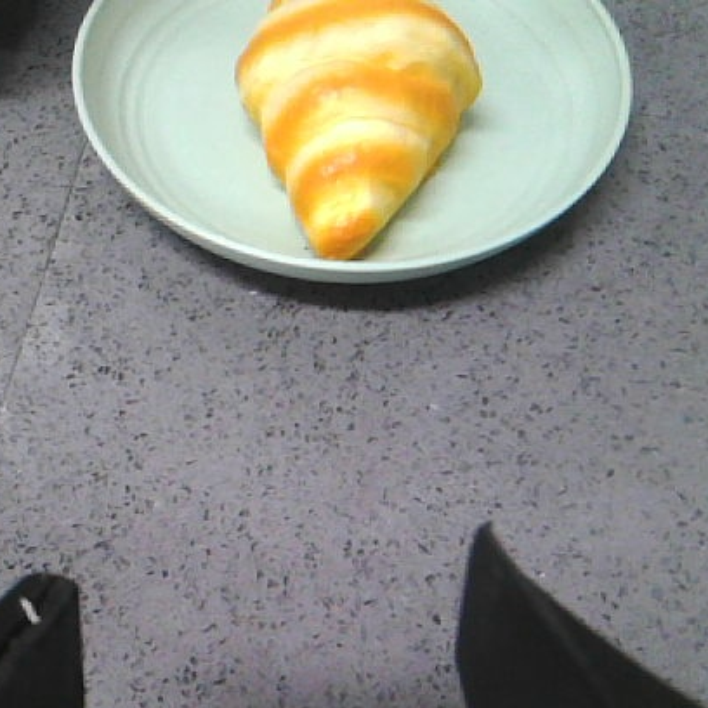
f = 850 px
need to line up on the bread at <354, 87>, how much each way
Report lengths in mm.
Right by 30 mm, up by 67 mm

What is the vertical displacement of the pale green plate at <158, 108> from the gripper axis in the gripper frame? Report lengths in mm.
Up by 59 mm

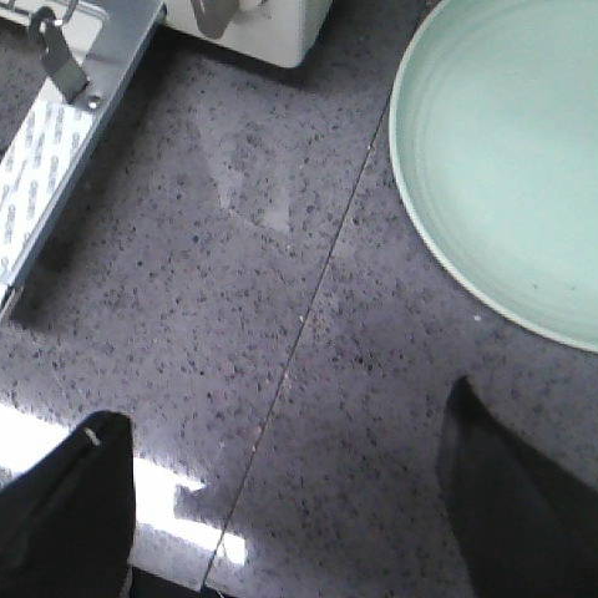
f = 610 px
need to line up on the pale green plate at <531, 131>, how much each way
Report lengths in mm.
Right by 120 mm, up by 36 mm

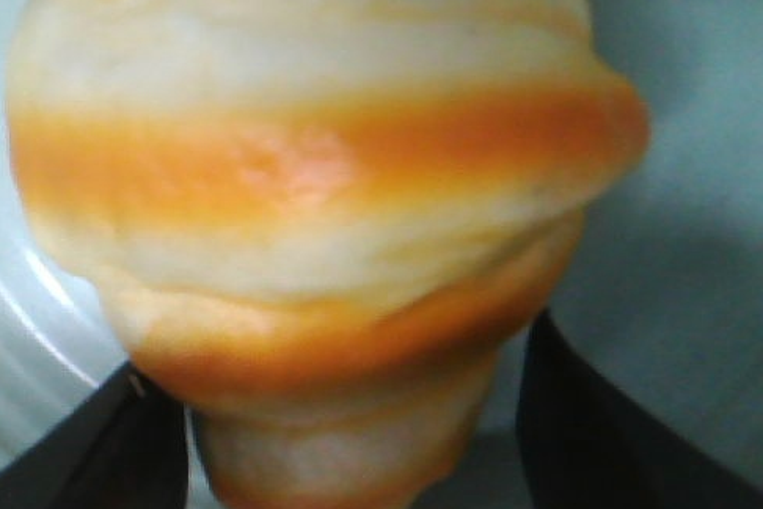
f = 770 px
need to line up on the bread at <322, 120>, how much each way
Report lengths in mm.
Left by 4 mm, up by 51 mm

